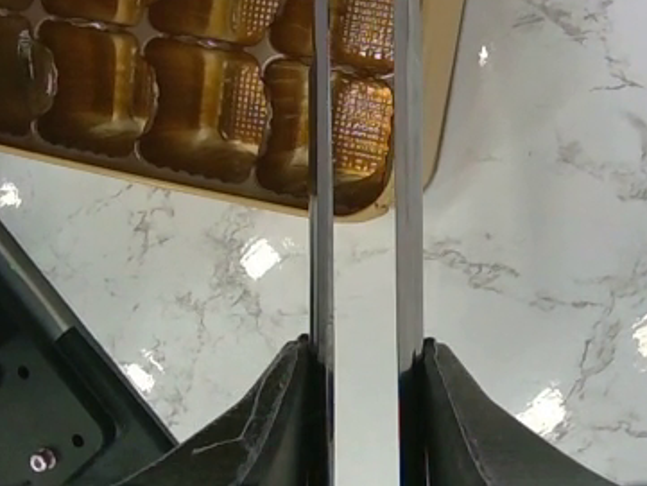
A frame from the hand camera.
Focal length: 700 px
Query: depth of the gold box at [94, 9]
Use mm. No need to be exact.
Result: 256 mm
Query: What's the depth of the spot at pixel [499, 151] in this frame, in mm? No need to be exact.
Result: 251 mm
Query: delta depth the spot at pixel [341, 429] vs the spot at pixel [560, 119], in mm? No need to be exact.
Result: 46 mm
